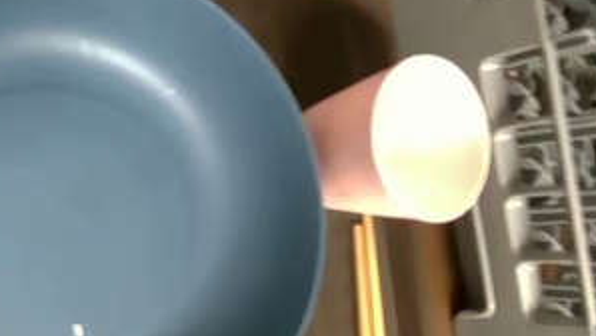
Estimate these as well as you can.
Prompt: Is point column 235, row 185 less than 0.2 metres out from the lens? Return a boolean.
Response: false

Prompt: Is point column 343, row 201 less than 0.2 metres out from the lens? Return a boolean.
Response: false

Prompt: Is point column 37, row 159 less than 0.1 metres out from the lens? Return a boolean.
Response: false

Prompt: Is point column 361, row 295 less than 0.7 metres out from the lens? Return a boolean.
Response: true

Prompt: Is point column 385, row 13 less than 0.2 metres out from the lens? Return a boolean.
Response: false

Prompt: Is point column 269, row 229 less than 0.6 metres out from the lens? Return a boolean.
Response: true

